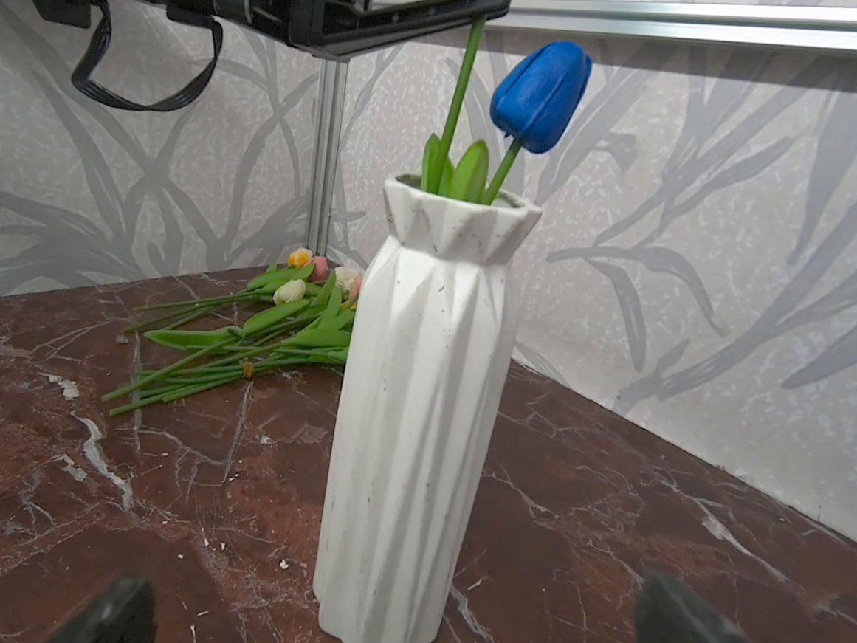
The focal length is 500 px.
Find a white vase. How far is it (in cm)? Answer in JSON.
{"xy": [434, 322], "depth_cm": 21.1}
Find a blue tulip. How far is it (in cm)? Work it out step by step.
Location: (537, 94)
Edge pixels: (515, 68), (573, 112)
Apparent size = √((573 − 515)² + (112 − 68)²) = 73 px
Physical size ≈ 3.0 cm
Depth = focal length × physical size / apparent size = 500 × 3.0 / 73 = 20.5 cm
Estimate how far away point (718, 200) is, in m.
0.522
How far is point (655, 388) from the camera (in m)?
0.589
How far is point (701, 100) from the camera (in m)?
0.519
